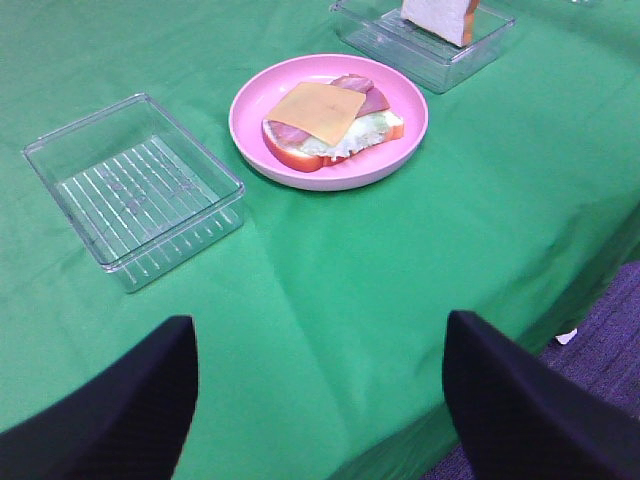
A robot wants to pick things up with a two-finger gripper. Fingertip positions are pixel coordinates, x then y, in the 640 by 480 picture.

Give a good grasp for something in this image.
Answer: [[176, 178], [211, 139]]

